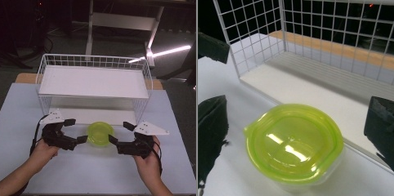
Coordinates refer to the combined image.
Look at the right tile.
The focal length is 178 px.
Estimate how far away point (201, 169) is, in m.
0.067
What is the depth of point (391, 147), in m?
0.076
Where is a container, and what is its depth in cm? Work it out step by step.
Pixel: (293, 144)
Edges: (260, 171), (332, 119)
Size in pixels = sqrt((332 - 260)^2 + (171 - 119)^2) = 89 px
Actual size ≈ 10.0 cm
Depth = focal length * actual size / size in pixels = 178 * 10.0 / 89 = 20.0 cm
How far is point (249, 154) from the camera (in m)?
0.187
